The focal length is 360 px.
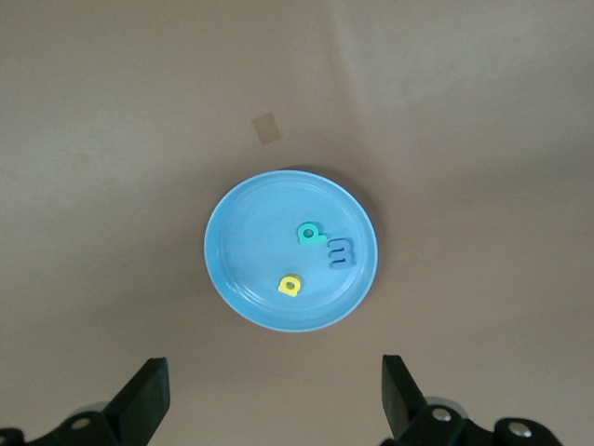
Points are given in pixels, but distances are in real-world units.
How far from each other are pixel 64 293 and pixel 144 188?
197 mm

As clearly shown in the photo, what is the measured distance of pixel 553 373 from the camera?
1.486ft

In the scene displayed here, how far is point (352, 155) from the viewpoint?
39.4cm

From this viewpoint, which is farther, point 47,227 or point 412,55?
point 47,227

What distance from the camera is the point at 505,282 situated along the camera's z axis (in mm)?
423

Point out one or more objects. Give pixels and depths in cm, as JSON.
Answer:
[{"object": "blue plate", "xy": [241, 269], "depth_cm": 43.9}]

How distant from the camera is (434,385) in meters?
0.474

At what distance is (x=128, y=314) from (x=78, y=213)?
5.75 inches

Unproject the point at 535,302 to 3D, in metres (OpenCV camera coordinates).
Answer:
(0.287, 0.095, 0.426)

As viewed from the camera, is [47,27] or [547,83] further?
[47,27]

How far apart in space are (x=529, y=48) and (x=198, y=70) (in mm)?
332

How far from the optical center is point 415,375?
472mm

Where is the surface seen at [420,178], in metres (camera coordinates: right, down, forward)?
(0.136, -0.049, 0.395)

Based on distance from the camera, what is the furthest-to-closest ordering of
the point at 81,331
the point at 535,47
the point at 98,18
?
the point at 81,331 > the point at 98,18 > the point at 535,47

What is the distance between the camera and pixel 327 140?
1.285 feet

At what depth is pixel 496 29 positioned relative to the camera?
1.134 ft

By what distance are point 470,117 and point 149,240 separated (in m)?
0.393

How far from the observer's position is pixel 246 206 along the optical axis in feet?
1.351
